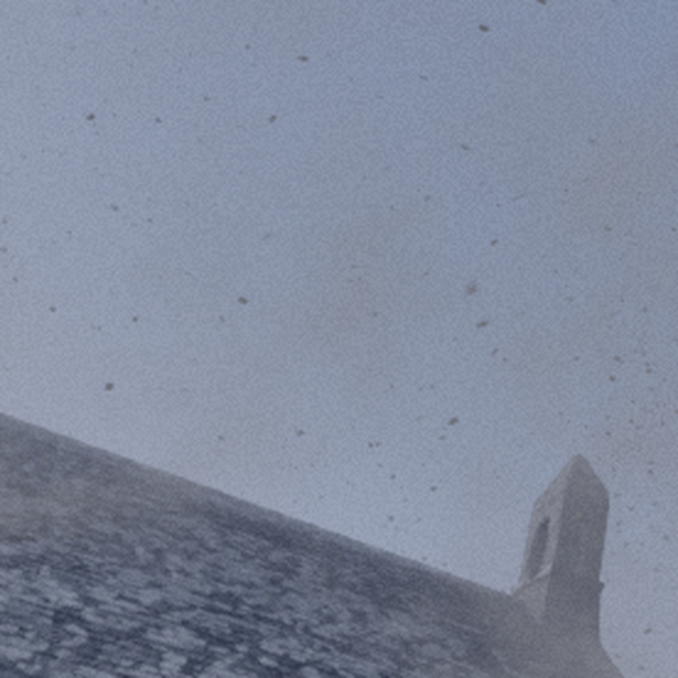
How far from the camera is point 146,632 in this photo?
9996 mm

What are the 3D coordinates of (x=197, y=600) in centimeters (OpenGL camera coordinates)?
(-198, -382, -1121)

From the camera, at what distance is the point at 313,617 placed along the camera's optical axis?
1187cm

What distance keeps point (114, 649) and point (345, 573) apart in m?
5.41

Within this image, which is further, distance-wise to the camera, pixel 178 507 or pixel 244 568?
pixel 178 507

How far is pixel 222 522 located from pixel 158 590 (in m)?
3.43

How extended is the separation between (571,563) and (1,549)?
1183 cm

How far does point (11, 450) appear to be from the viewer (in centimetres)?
1444

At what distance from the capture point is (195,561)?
1240cm

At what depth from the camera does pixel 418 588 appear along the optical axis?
1459cm

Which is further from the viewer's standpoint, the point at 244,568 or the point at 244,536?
the point at 244,536

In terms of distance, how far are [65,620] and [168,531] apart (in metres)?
3.55

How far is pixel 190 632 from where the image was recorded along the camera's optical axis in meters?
10.3

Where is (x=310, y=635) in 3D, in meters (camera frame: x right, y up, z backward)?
(-0.42, -4.47, -11.32)

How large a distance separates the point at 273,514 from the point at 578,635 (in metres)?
6.68

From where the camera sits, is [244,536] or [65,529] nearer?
[65,529]

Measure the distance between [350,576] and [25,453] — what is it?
592cm

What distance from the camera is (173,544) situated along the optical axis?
12783 mm

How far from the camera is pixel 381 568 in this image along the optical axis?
588 inches

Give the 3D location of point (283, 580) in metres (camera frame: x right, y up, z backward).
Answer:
(-0.89, -4.08, -12.78)

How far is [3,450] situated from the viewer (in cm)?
1432
